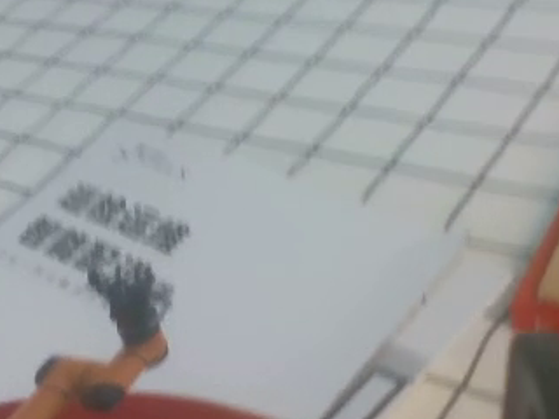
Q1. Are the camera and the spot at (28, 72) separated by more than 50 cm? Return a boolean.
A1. true

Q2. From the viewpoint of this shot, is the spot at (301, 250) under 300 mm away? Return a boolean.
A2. false

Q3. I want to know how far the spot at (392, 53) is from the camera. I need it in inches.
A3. Close to 24.7 in.

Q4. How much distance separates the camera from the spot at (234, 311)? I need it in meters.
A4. The depth is 0.427 m.

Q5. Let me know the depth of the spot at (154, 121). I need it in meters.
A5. 0.630 m or so.

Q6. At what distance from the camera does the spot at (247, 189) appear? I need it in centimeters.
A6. Its depth is about 48.9 cm.

